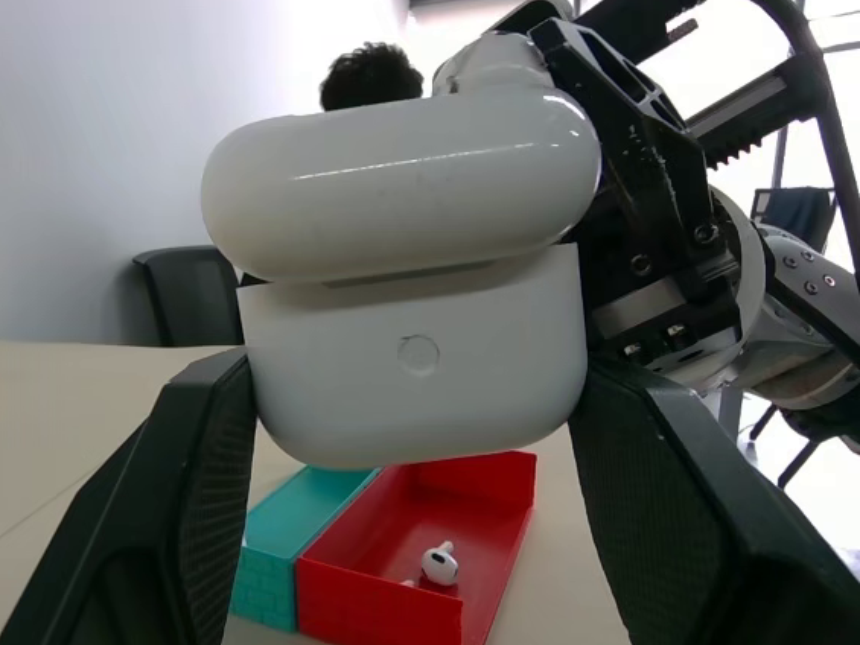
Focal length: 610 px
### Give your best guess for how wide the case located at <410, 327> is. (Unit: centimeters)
Roughly 2.7 centimeters.

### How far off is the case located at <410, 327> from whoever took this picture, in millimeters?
About 85 millimeters from the camera.

